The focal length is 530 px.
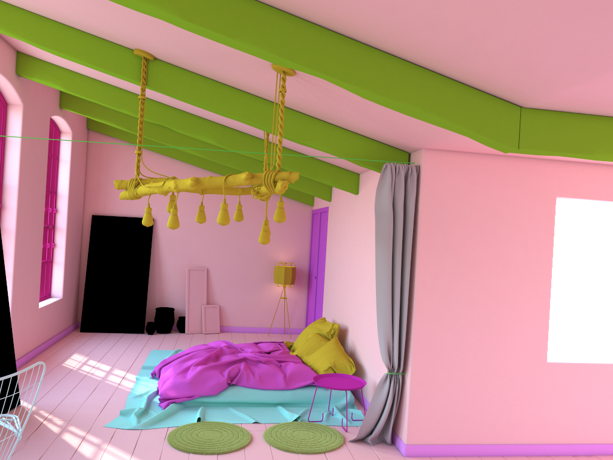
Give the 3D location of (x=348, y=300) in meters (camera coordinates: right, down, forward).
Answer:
(0.59, 0.92, 7.58)

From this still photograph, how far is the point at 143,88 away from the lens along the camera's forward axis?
16.1ft

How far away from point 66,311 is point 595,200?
851 cm

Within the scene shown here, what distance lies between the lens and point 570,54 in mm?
2584

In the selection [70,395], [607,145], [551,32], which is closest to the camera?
[551,32]

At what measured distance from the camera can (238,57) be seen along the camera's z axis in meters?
4.18

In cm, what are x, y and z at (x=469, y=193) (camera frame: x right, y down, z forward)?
(157, -41, 512)

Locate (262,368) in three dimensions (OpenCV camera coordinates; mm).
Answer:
(-539, 1614, 6500)

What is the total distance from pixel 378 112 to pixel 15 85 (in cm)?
487

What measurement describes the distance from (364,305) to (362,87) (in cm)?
395

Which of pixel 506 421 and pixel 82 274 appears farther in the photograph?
pixel 82 274

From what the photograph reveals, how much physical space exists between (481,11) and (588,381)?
433 cm

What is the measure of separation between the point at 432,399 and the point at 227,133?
4.19 meters

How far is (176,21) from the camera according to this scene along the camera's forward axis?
308 centimetres

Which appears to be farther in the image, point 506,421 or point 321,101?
point 506,421

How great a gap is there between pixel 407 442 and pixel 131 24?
442 centimetres

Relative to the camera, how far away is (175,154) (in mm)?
10404

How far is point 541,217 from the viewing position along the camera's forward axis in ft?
17.2

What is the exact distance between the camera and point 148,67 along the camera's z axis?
495 cm

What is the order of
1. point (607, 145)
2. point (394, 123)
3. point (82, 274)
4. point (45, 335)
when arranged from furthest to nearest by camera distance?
point (82, 274)
point (45, 335)
point (394, 123)
point (607, 145)

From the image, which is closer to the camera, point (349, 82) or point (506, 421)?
point (349, 82)

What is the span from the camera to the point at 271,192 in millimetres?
4145

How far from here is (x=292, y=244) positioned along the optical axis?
35.9 ft
